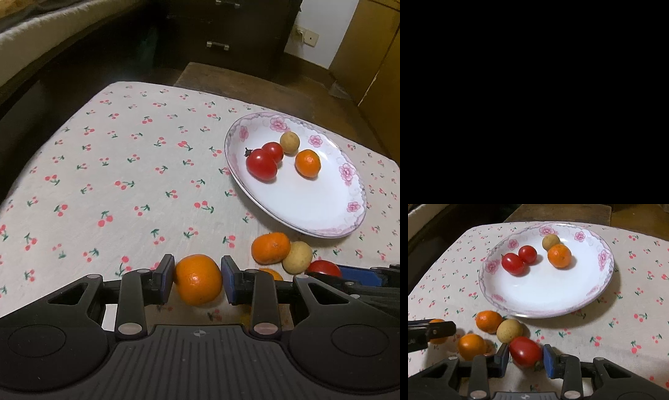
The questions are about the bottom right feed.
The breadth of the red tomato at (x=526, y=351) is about 1.0 inches.
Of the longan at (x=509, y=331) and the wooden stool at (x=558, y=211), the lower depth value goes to the longan.
